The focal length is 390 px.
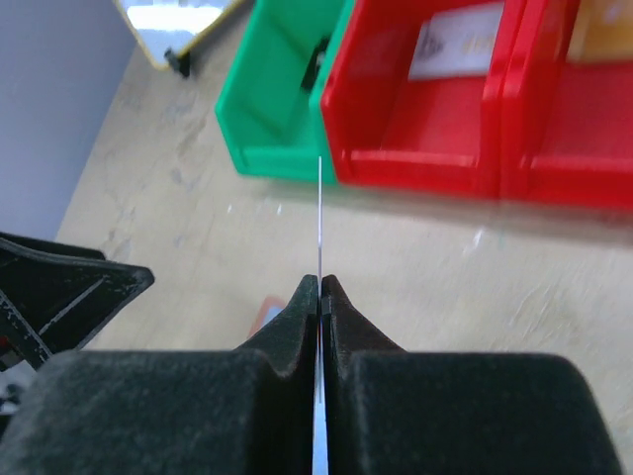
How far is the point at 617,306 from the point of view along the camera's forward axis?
209 mm

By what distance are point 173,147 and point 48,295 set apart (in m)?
0.343

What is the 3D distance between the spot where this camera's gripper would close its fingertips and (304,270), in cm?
18.7

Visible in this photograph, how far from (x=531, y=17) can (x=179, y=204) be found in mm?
396

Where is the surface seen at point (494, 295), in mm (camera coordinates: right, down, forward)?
(109, 33, 245)

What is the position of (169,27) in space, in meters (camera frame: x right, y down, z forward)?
(-0.208, -0.292, 0.521)

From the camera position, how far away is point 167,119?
1.799ft

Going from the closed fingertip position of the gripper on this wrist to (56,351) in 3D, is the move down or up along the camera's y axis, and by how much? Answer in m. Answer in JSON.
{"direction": "down", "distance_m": 0.046}

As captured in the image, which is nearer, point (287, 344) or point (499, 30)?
point (287, 344)

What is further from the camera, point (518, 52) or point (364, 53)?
point (364, 53)

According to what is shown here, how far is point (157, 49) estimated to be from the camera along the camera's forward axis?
529mm

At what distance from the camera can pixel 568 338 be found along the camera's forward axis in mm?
217

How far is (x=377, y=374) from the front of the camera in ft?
0.109

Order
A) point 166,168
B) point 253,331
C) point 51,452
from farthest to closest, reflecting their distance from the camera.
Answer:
point 166,168 → point 253,331 → point 51,452

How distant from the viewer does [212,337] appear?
1.222 ft

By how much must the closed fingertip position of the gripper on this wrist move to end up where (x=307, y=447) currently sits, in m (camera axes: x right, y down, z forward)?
(-0.002, 0.022, -0.079)

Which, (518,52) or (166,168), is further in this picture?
(166,168)

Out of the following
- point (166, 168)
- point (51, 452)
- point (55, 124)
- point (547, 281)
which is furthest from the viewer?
point (55, 124)

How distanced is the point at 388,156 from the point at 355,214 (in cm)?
7.1

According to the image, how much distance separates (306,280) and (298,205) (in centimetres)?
23.0

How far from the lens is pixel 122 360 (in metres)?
0.034

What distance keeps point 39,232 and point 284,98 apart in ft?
1.702

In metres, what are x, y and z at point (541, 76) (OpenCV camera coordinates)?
(0.124, -0.094, 0.217)

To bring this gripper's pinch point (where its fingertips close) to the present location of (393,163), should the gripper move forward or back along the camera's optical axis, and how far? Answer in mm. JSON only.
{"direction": "forward", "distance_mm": 114}

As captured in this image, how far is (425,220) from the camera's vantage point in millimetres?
287

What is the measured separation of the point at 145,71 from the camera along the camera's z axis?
0.641 m
